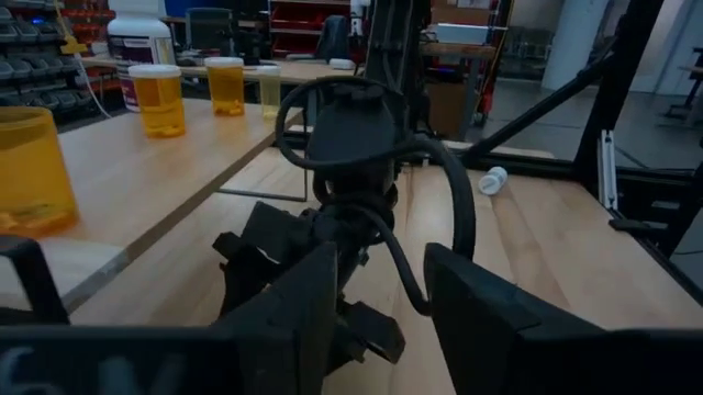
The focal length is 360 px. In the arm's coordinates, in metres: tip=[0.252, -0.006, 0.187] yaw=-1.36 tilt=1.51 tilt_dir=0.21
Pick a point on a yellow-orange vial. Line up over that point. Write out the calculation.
Yellow-orange vial: at (157, 77)
Where the gripper would land: below the image
Offset right in the image ~ -0.199 m
Offset up in the image ~ 0.257 m
Image right, in the arm's axes = (cos(yaw), sin(yaw)) = (cos(-1.36), sin(-1.36)) = (0.209, -0.978)
Image up, in the arm's axes = (-sin(yaw), cos(yaw)) = (0.978, 0.209)
Move = offset right * image right + offset up * image up = -0.199 * (0.209, -0.978) + 0.257 * (0.978, 0.209) = (0.210, 0.248) m
New position = tip + move = (0.252, -0.006) + (0.210, 0.248) = (0.462, 0.242) m
Length of the move = sqrt(0.210**2 + 0.248**2) = 0.325 m
Lined up to begin with (within 0.02 m)? 0.325 >= 0.02, so no
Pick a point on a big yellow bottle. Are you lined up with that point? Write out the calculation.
Big yellow bottle: at (37, 201)
Where the gripper would land: below the image
Offset right in the image ~ -0.184 m
Offset up in the image ~ 0.085 m
Image right, in the arm's axes = (cos(yaw), sin(yaw)) = (cos(-1.36), sin(-1.36)) = (0.209, -0.978)
Image up, in the arm's axes = (-sin(yaw), cos(yaw)) = (0.978, 0.209)
Move = offset right * image right + offset up * image up = -0.184 * (0.209, -0.978) + 0.085 * (0.978, 0.209) = (0.045, 0.198) m
New position = tip + move = (0.252, -0.006) + (0.045, 0.198) = (0.297, 0.192) m
Length of the move = sqrt(0.045**2 + 0.198**2) = 0.203 m
Lined up (within 0.02 m)? 0.203 >= 0.02, so no
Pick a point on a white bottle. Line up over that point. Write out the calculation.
White bottle: at (140, 42)
Where the gripper would land: below the image
Offset right in the image ~ -0.261 m
Offset up in the image ~ 0.345 m
Image right, in the arm's axes = (cos(yaw), sin(yaw)) = (cos(-1.36), sin(-1.36)) = (0.209, -0.978)
Image up, in the arm's axes = (-sin(yaw), cos(yaw)) = (0.978, 0.209)
Move = offset right * image right + offset up * image up = -0.261 * (0.209, -0.978) + 0.345 * (0.978, 0.209) = (0.283, 0.327) m
New position = tip + move = (0.252, -0.006) + (0.283, 0.327) = (0.535, 0.321) m
Length of the move = sqrt(0.283**2 + 0.327**2) = 0.432 m
Lined up to begin with (within 0.02 m)? 0.432 >= 0.02, so no
